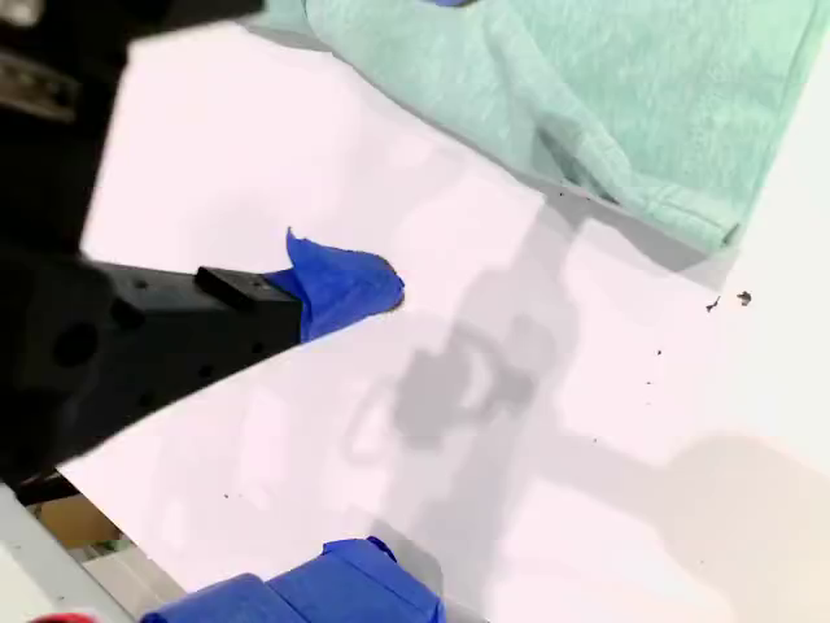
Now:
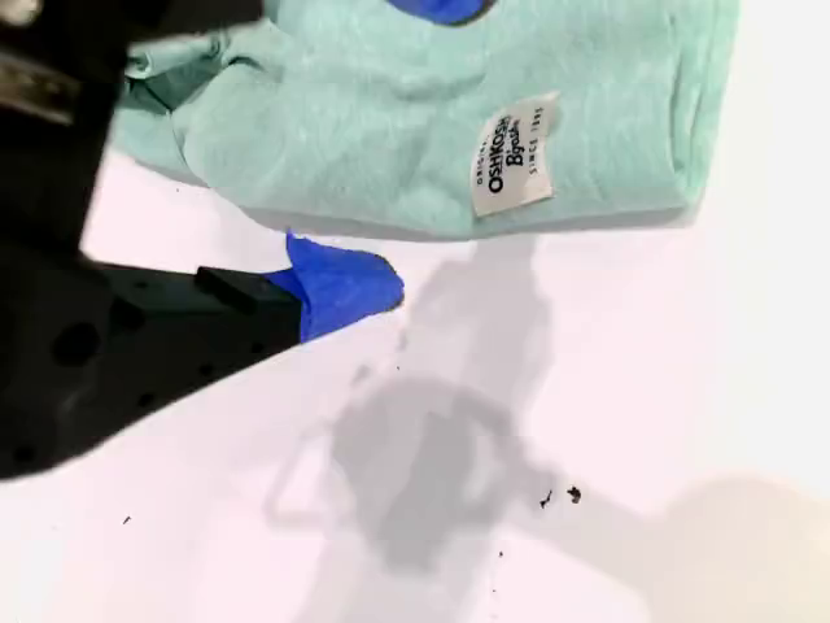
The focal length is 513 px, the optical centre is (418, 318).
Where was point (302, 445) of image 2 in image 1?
[446, 292]
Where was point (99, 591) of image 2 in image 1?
[242, 421]
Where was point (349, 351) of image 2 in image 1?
[498, 201]
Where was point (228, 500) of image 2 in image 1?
[369, 342]
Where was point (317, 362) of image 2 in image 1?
[463, 213]
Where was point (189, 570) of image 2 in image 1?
[330, 404]
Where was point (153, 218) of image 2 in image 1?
[284, 72]
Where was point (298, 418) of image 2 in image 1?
[443, 266]
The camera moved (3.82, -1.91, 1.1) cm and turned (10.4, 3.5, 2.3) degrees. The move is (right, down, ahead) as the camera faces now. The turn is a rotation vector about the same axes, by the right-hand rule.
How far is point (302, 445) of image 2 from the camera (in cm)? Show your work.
In image 1: (446, 292)
Lens distortion: small
Corrected for the turn = (446, 292) rotated by (-10.4, -3.5, -2.3) degrees = (415, 385)
Parallax in x = 415 - 302 = 113 px
Pixels from centre = 415 - 418 = -3 px
Depth = (focal length * move right - pixels from centre * move ahead) / parallax = (513 * 3.82 - (-3) * 1.1) / 113 = (1959.66 - (-3.3)) / 113 = 1962.96 / 113 = 17.4 cm
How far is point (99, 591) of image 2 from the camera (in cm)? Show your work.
In image 1: (242, 421)
Lens distortion: small
Corrected for the turn = (242, 421) rotated by (-10.4, -3.5, -2.3) degrees = (201, 535)
Parallax in x = 201 - 99 = 102 px
Pixels from centre = 201 - 418 = -217 px
Depth = (focal length * move right - pixels from centre * move ahead) / parallax = (513 * 3.82 - (-217) * 1.1) / 102 = (1959.66 - (-238.7)) / 102 = 2198.36 / 102 = 21.6 cm
